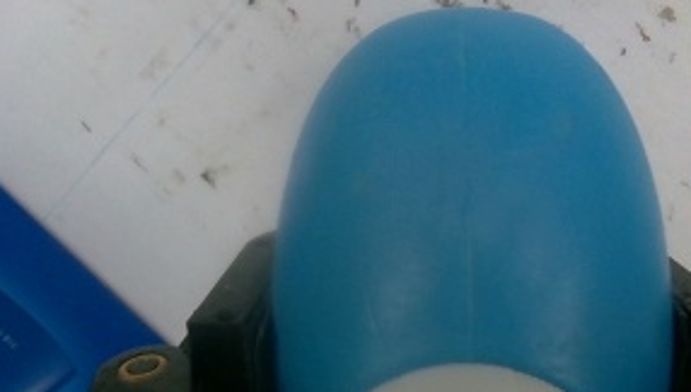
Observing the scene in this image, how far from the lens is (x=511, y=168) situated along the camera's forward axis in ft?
0.241

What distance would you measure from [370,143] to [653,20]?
0.545 feet

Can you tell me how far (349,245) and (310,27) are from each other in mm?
157

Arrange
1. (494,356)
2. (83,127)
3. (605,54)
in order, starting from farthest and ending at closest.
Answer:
(83,127)
(605,54)
(494,356)

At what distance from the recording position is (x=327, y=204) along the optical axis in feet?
0.261

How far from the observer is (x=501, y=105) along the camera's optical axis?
7.8 centimetres

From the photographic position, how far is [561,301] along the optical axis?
6.8cm

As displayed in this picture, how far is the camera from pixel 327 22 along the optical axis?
211mm

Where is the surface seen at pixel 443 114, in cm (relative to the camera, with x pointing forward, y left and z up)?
(7.8, -1.5, 1.2)

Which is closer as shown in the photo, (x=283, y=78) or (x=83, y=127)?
(x=283, y=78)

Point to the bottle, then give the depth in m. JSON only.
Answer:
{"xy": [472, 204], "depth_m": 0.072}

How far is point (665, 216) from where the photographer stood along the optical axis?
207mm

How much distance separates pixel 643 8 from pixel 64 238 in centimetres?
27.0

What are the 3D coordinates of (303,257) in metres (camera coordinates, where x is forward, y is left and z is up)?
(0.080, 0.006, -0.009)

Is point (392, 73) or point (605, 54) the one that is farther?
point (605, 54)

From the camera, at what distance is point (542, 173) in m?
0.073

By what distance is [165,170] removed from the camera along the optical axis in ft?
0.793
